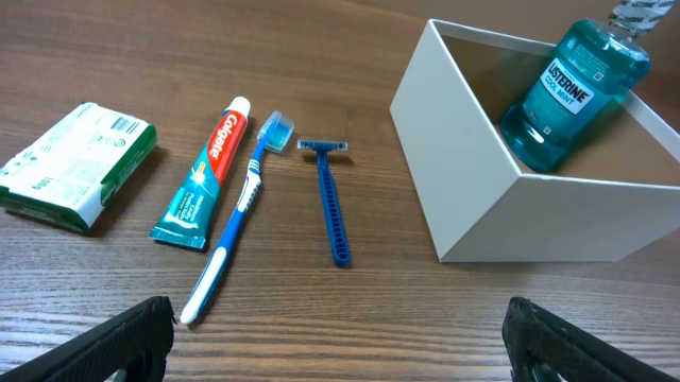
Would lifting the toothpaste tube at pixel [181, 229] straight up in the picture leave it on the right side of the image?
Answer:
no
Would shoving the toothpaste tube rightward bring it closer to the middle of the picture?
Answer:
yes
